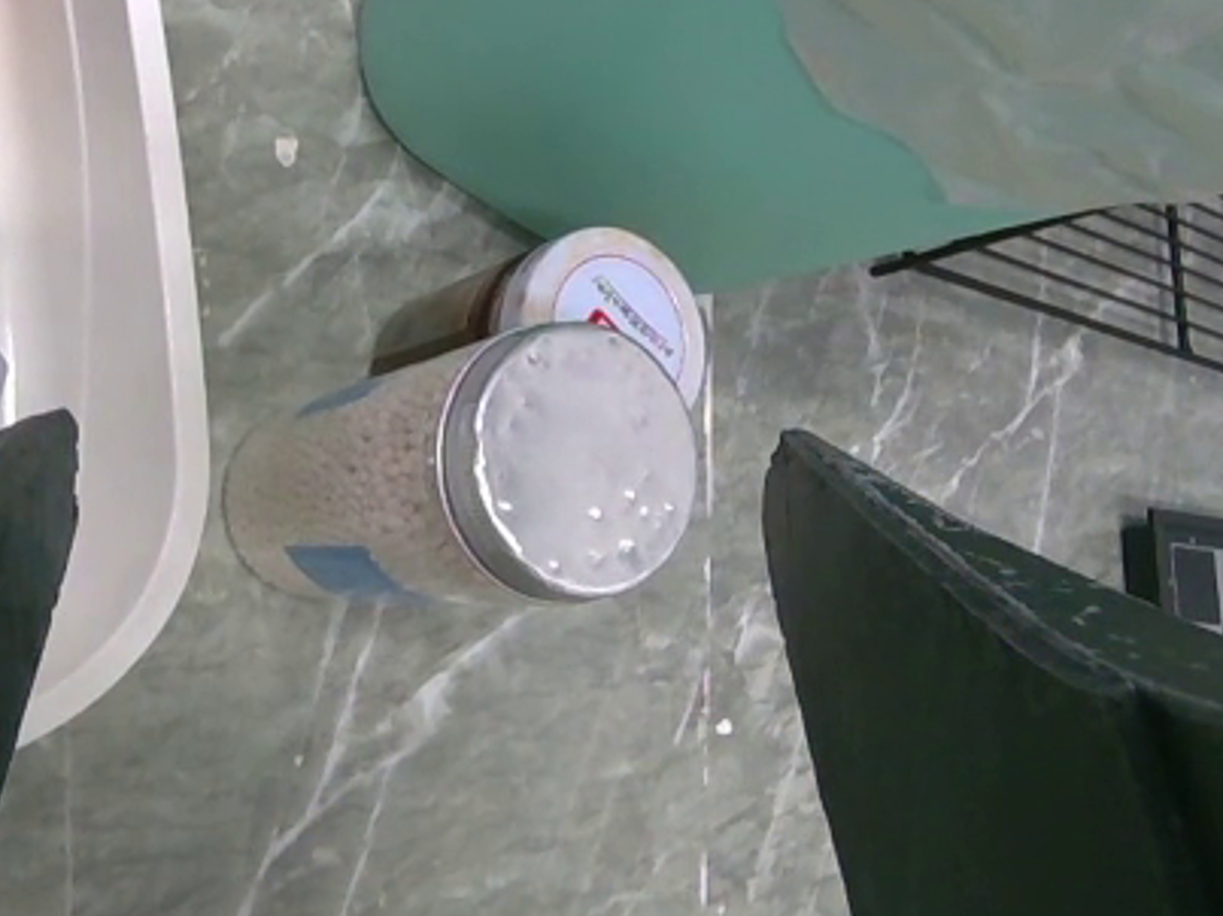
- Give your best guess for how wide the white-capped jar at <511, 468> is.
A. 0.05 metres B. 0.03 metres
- A
